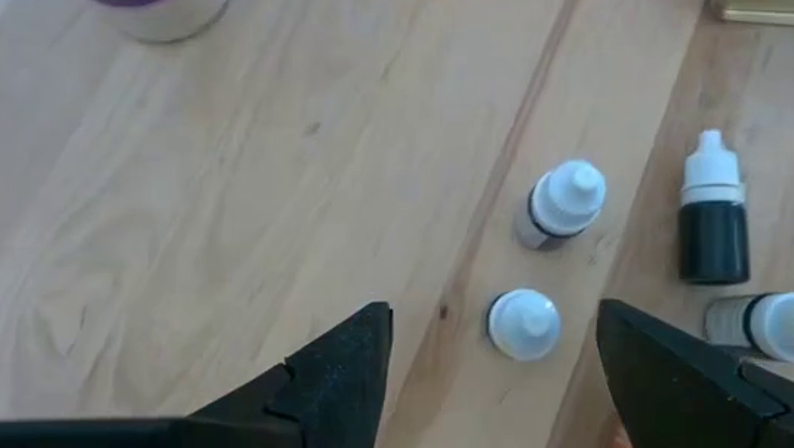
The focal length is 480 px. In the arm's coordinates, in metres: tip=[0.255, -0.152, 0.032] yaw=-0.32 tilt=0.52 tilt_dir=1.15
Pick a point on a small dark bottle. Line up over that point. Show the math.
Small dark bottle: pixel (714, 229)
Spot straight below the gripper: (471, 316)
Error right in the image: about 0.072 m
Error up in the image: about 0.025 m
Image right, in the arm's axes = (cos(yaw), sin(yaw)) = (cos(-0.32), sin(-0.32)) = (0.949, -0.315)
Image up, in the arm's axes = (-sin(yaw), cos(yaw)) = (0.315, 0.949)
Move = error right * image right + error up * image up = 0.072 * (0.949, -0.315) + 0.025 * (0.315, 0.949) = (0.076, 0.001) m
New position = tip + move = (0.255, -0.152) + (0.076, 0.001) = (0.331, -0.151) m
Length of the move = sqrt(0.076^2 + 0.001^2) = 0.076 m
Lined up already (within 0.02 m)? 0.076 >= 0.02, so no
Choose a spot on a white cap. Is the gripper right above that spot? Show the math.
White cap: pixel (523, 312)
Spot straight below the gripper: (471, 316)
Error right in the image: about 0.012 m
Error up in the image: about 0.001 m
Image right, in the arm's axes = (cos(yaw), sin(yaw)) = (cos(-0.32), sin(-0.32)) = (0.949, -0.315)
Image up, in the arm's axes = (-sin(yaw), cos(yaw)) = (0.315, 0.949)
Move = error right * image right + error up * image up = 0.012 * (0.949, -0.315) + 0.001 * (0.315, 0.949) = (0.012, -0.003) m
New position = tip + move = (0.255, -0.152) + (0.012, -0.003) = (0.267, -0.155) m
Length of the move = sqrt(0.012^2 + (-0.003)^2) = 0.012 m
Lined up (within 0.02 m)? 0.012 < 0.02, so yes
